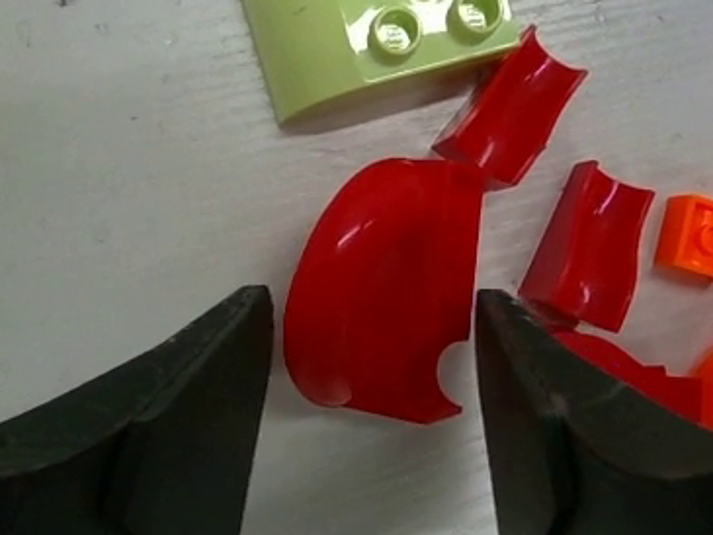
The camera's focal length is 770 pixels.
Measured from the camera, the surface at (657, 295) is 16.6 cm away.
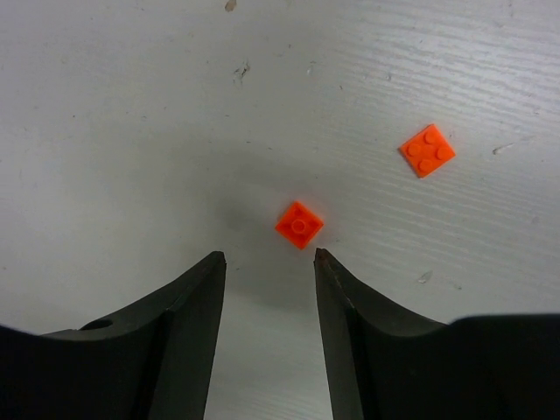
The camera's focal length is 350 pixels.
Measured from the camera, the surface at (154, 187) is 16.5 cm away.
